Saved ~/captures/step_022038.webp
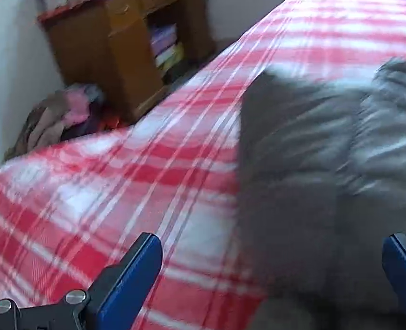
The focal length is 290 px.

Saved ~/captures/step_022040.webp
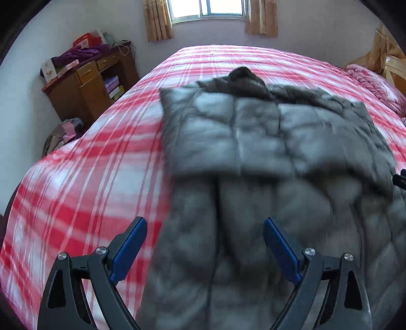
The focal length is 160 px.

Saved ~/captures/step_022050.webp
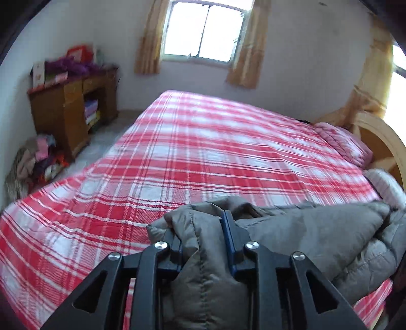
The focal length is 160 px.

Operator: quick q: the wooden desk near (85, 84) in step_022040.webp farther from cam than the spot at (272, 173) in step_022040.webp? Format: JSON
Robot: {"estimate": true}
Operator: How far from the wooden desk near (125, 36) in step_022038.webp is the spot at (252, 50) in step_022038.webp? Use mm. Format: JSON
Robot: {"estimate_mm": 1108}
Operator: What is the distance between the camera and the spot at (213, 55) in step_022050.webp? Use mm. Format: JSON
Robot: {"estimate_mm": 1678}
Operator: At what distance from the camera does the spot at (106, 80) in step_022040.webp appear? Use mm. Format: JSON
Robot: {"estimate_mm": 1313}
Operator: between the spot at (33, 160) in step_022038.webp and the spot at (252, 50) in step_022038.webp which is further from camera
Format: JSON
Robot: {"estimate": "spot at (252, 50) in step_022038.webp"}
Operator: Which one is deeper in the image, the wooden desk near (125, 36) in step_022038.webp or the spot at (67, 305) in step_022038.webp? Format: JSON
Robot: {"estimate": "wooden desk near (125, 36) in step_022038.webp"}
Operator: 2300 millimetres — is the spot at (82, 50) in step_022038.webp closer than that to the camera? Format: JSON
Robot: {"estimate": true}
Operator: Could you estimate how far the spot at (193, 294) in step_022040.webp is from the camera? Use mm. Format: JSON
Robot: {"estimate_mm": 92}
